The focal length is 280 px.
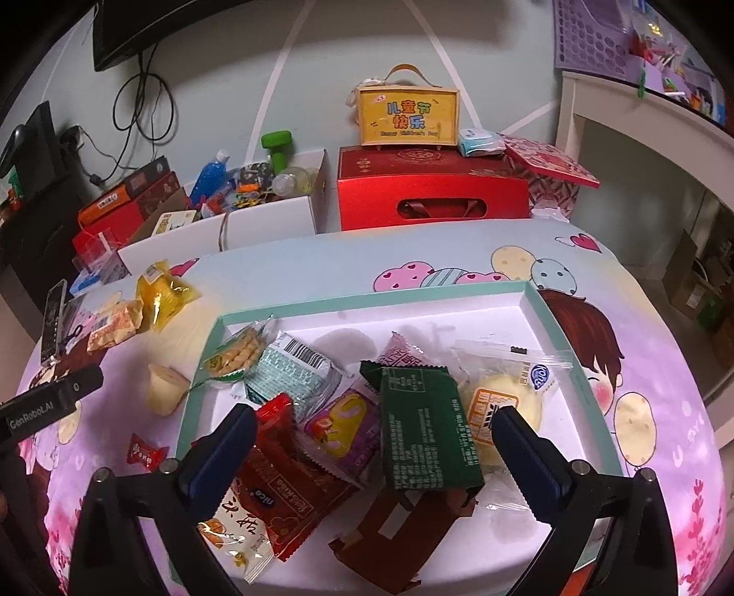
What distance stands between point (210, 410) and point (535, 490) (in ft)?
0.745

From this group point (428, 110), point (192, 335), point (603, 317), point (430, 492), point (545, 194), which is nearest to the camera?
point (430, 492)

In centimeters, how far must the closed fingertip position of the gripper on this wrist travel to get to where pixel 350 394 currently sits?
4.0

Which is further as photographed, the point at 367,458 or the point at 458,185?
the point at 458,185

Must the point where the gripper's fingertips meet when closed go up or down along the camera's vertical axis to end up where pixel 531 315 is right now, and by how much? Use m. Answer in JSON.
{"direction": "up", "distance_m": 0.044}

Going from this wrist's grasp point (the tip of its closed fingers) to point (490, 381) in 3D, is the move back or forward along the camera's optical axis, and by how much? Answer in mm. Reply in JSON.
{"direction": "forward", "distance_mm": 20}

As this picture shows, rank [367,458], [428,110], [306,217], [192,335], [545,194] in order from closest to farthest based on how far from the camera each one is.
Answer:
1. [367,458]
2. [192,335]
3. [306,217]
4. [428,110]
5. [545,194]

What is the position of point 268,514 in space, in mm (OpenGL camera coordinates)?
(-53, -99, -114)

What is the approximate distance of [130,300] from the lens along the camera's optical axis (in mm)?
263

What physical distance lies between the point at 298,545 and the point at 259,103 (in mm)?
754

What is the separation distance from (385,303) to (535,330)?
13.8 cm

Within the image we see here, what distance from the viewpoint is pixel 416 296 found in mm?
240

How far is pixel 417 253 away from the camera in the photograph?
0.319 metres

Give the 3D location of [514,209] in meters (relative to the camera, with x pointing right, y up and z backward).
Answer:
(0.247, 0.197, -0.417)

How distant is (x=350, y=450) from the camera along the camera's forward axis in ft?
0.473

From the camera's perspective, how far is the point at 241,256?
0.353 metres

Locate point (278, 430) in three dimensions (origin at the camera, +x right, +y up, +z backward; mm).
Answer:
(-53, -60, -145)

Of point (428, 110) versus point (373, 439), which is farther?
point (428, 110)

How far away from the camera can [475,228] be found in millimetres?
346

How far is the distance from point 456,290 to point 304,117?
56.9cm

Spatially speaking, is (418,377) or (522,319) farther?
(522,319)

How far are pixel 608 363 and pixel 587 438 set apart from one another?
81 millimetres

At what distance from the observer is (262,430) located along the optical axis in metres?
0.140

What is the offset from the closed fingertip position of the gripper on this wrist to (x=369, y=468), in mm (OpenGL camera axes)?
(-3, -42, -10)

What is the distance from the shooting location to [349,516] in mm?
144

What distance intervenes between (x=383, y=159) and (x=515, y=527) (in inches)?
21.57

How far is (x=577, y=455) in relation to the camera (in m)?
0.147
